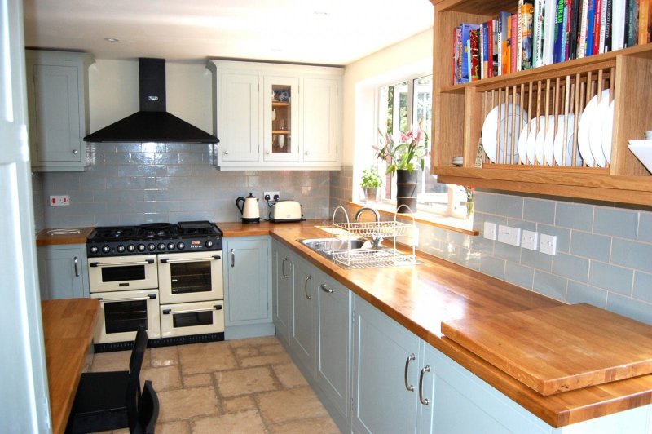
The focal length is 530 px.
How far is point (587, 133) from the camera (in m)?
1.728
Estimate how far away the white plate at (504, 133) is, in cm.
221.1
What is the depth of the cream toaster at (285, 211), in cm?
478.5
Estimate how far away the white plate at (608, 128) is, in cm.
164.5
